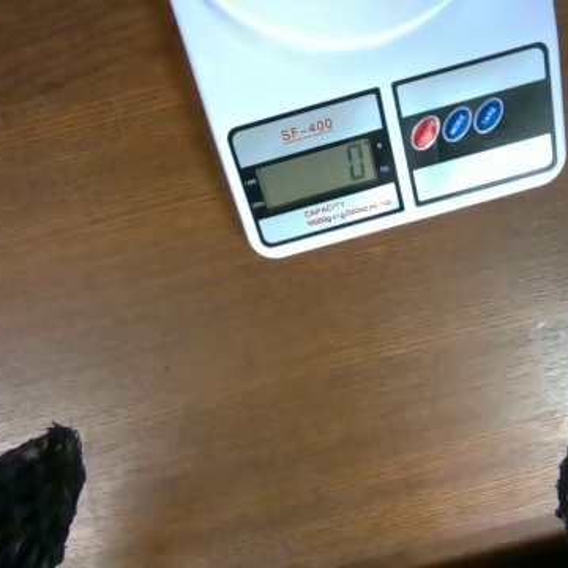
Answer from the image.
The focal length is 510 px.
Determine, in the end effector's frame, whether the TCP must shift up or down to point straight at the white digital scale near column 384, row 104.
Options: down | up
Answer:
up
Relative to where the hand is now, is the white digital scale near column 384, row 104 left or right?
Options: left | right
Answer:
right
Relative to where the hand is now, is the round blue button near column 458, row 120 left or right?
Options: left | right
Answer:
right
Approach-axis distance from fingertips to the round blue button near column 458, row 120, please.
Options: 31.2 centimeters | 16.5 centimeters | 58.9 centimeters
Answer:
16.5 centimeters
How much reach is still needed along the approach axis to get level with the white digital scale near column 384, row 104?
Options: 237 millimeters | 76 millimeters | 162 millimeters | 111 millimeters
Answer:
162 millimeters
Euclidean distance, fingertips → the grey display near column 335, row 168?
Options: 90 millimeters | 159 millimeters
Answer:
159 millimeters
